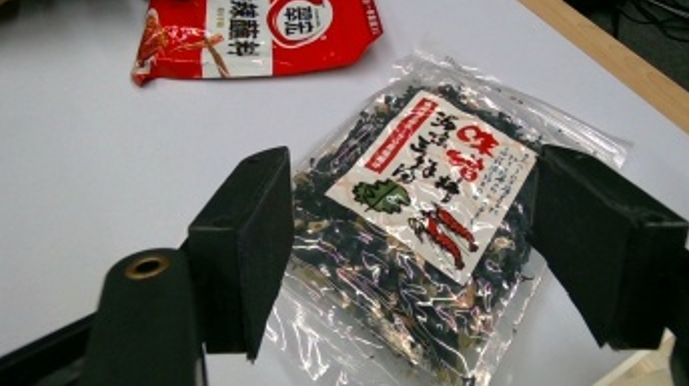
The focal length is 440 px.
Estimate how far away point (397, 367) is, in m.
0.23
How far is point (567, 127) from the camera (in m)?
0.34
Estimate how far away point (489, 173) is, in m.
0.29
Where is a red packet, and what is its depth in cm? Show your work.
Location: (283, 23)
Opposite edges: (144, 34), (374, 7)
Size in the image = √((374 − 144)² + (34 − 7)²) = 232 px
Actual size ≈ 20.4 cm
Depth = focal length × actual size / size in the image = 440 × 20.4 / 232 = 38.7 cm
